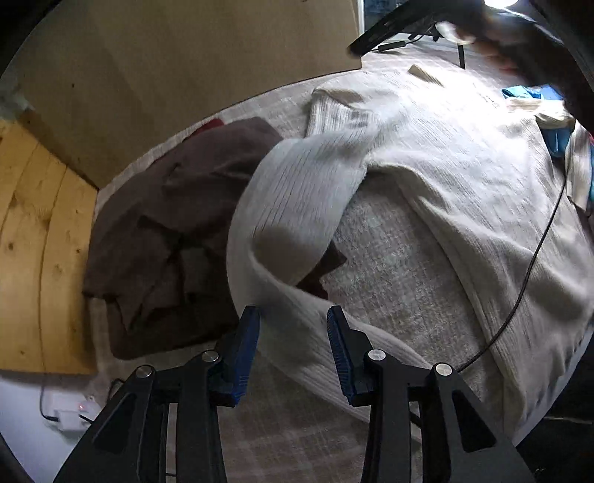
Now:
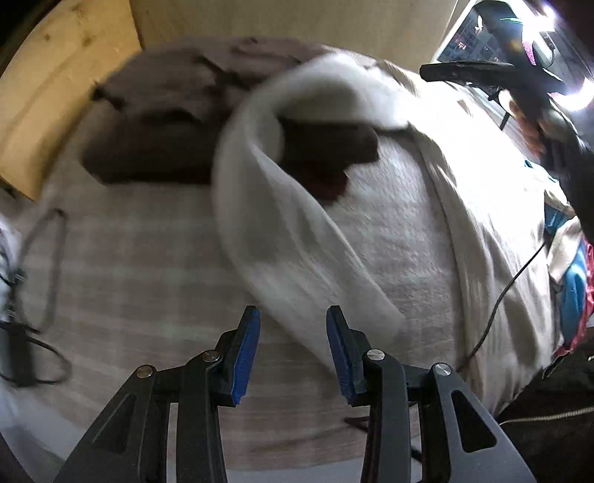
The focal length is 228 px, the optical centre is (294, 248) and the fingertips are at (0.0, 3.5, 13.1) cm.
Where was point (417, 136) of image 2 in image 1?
[384, 170]
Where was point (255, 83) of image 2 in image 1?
[209, 233]
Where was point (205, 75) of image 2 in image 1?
[157, 243]
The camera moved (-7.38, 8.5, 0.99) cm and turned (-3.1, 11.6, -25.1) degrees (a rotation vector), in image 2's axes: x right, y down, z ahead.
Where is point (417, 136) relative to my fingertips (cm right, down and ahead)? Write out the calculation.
Match in image 1: (384, 170)
Lens distortion: too large to triangulate
Depth by eye: about 23.8 cm
Right of the camera: about 15.9 cm
Down from the camera: about -14.6 cm
Offset = (right, down, depth) - fingertips = (15.9, -14.6, 23.8) - (0.0, 3.5, 13.1) = (15.9, -18.1, 10.7) cm
If I closed now, would that point be between the fingertips? no
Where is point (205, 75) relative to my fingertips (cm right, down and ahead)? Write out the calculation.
Match in image 1: (157, 243)
Lens distortion: noticeable, but triangulation still works here
With the camera's turn undone = (157, 243) rotated by (3.1, -11.6, 25.1) degrees = (106, 151)
Parallax in x = 106 - 205 = -99 px
Pixels from centre = 106 - 294 = -188 px
Depth = (focal length * move right - pixels from centre * move ahead) / parallax = (228 * (-7.38) - (-188) * 0.99) / (-99) = (-1682.64 - (-186.12)) / (-99) = -1496.52 / (-99) = 15.1 cm
Right of the camera: about -8.1 cm
Down from the camera: about -15.9 cm
Offset = (right, down, depth) - fingertips = (-8.1, -15.9, 15.1) - (0.0, 3.5, 13.1) = (-8.1, -19.4, 2.0) cm
If I closed now, would that point be between the fingertips? no
